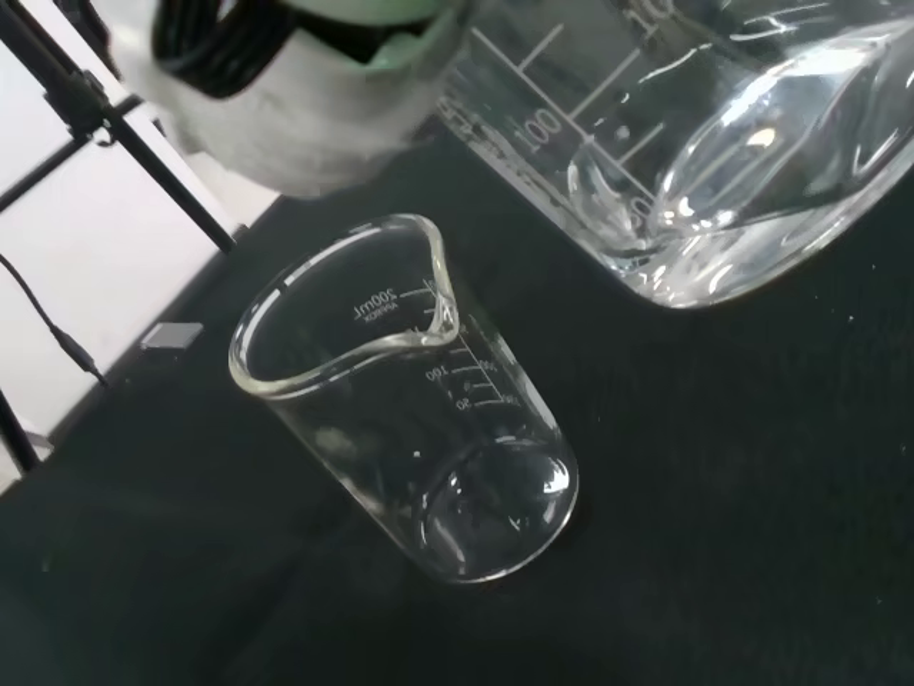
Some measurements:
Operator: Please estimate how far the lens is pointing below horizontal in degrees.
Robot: 33°
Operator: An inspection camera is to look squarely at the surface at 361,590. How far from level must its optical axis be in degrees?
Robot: 90°
